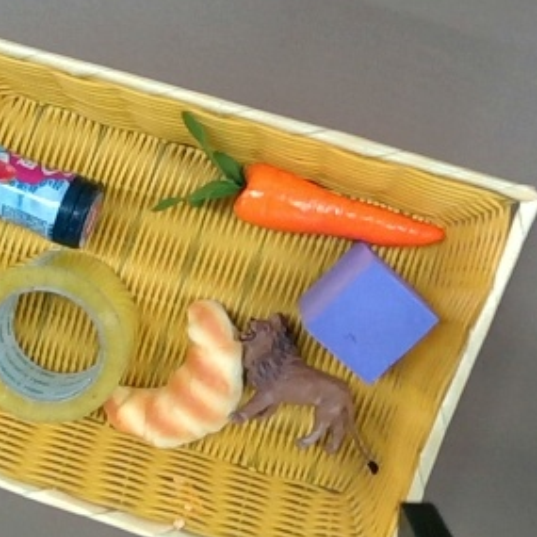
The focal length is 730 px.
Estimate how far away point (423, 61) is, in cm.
48.5
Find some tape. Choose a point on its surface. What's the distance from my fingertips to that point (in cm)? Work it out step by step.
Where the fingertips would meet: pixel (190, 519), depth ≈ 16.4 cm
Tape: pixel (34, 392), depth ≈ 50.3 cm
Forward = object depth − fingertip depth = 50.3 − 16.4 = 33.9 cm
Right of the fingertips ≈ -13.0 cm
Down from the fingertips ≈ 3.6 cm
Total distance = √(forward² + right² + down²) = √(33.9² + (-13.0)² + 3.6²) = 36.5 cm
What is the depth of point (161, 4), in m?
0.489
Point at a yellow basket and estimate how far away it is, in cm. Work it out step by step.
Position in the image: (247, 496)
Opposite edges: (116, 523), (233, 104)
Apparent size = √((233 − 116)² + (523 − 104)²) = 435 px
Actual size ≈ 28.9 cm
Depth = focal length × actual size / apparent size = 730 × 28.9 / 435 = 48.5 cm
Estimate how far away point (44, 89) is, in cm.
46.8
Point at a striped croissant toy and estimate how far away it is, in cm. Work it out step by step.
Position in the image: (168, 415)
Opposite edges: (143, 437), (237, 331)
Apparent size = √((237 − 143)² + (437 − 331)²) = 142 px
Actual size ≈ 10.1 cm
Depth = focal length × actual size / apparent size = 730 × 10.1 / 142 = 51.9 cm
